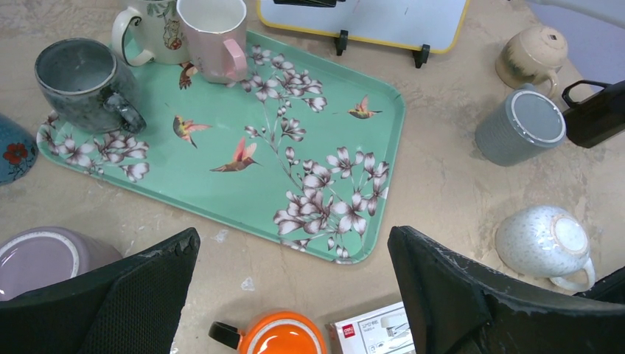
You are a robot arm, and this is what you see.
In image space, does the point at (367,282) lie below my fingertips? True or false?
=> True.
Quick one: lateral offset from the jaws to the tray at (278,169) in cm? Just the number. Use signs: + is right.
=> -4.5
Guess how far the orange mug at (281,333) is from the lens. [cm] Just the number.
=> 29.3
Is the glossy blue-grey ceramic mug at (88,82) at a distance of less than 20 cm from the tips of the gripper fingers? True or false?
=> False.
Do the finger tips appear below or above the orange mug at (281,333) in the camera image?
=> Above.
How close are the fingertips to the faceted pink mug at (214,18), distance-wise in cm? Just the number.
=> 36.3
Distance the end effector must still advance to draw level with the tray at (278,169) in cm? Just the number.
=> 22.8
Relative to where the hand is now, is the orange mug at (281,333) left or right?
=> left
